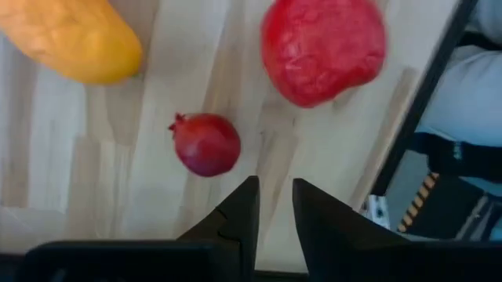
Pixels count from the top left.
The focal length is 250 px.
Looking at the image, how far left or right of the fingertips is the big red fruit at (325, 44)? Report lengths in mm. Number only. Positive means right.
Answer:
+28
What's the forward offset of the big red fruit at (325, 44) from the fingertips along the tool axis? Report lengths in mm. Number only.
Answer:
50
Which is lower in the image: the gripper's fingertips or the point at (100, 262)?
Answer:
the point at (100, 262)
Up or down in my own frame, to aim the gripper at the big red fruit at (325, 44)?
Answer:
up
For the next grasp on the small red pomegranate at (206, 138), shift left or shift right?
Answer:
left
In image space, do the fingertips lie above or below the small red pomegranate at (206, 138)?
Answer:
below
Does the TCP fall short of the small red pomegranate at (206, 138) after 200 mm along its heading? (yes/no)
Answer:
no
